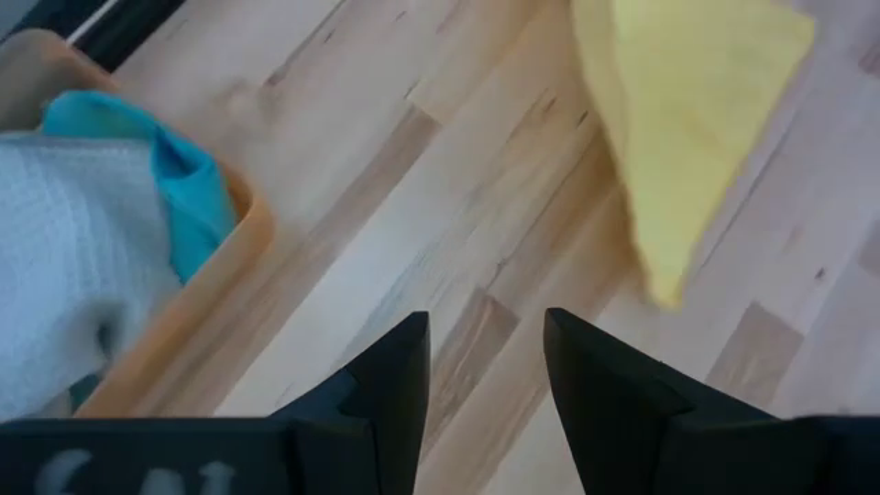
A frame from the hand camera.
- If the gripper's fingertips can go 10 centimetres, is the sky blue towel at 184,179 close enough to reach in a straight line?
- No.
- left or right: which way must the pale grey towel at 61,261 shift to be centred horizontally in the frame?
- Right.
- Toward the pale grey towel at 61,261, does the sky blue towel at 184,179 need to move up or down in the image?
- Down.
